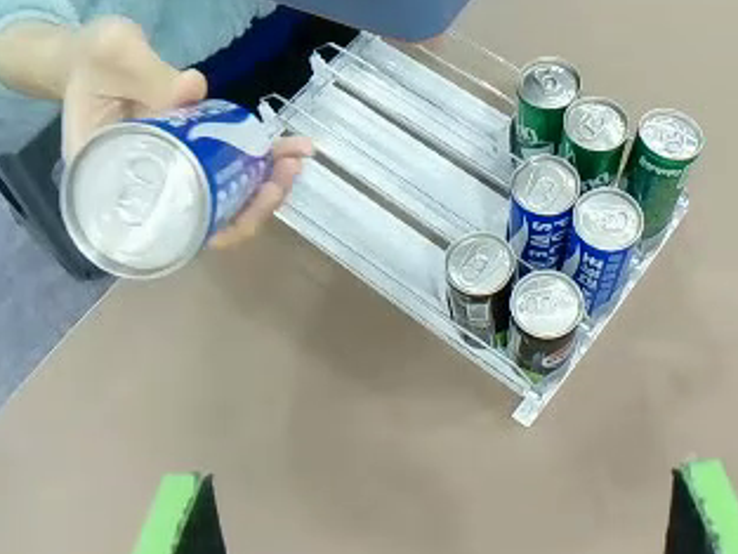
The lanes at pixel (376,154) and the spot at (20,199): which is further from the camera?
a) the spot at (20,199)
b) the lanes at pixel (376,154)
a

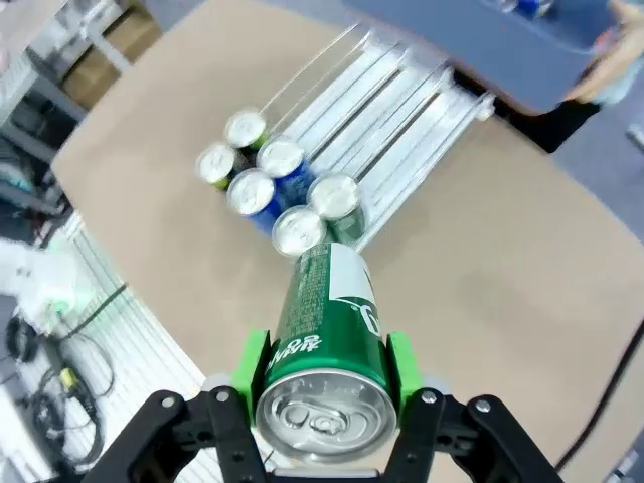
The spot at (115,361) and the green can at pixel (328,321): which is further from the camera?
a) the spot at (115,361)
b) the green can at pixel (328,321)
a

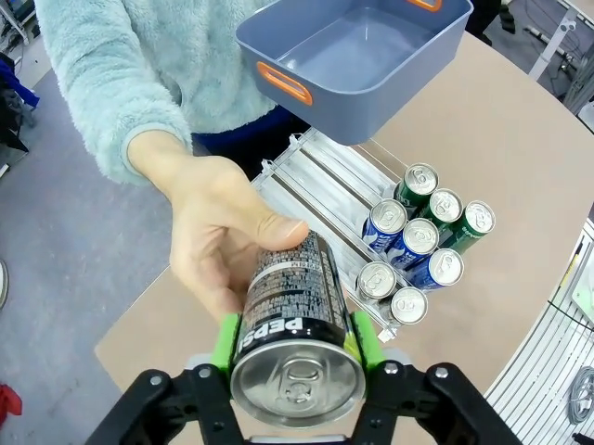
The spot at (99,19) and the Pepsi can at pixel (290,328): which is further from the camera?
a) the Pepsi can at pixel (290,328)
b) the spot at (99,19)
b

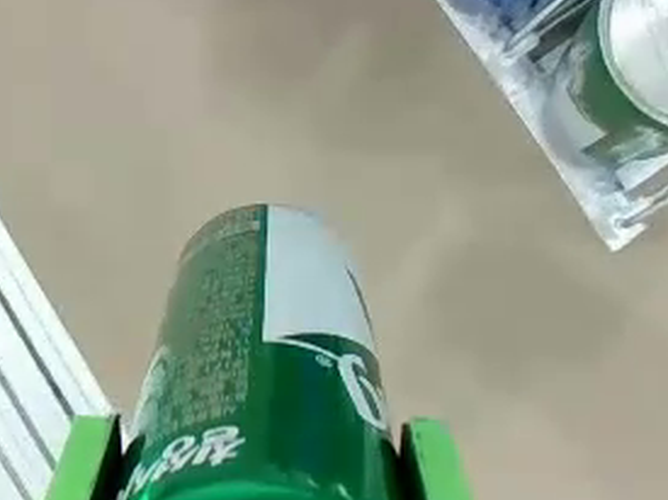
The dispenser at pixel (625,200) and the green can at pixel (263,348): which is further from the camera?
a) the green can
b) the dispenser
b

